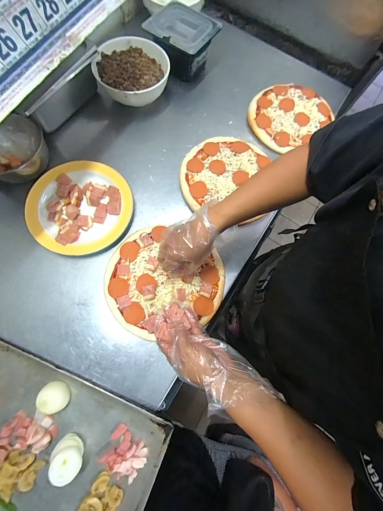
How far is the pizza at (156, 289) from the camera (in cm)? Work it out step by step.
Edges: (103, 283), (225, 283)
Physical size ≈ 27.2 cm
Apparent size = 225 − 103 = 122 px
Focal length ≈ 210 px
Distance from the camera = focal length × physical size ÷ apparent size = 210 × 27.2 ÷ 122 = 46.8 cm
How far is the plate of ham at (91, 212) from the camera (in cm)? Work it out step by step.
Edges: (24, 207), (134, 207)
Physical size ≈ 26.5 cm
Apparent size = 134 − 24 = 110 px
Distance from the camera = focal length × physical size ÷ apparent size = 210 × 26.5 ÷ 110 = 50.6 cm
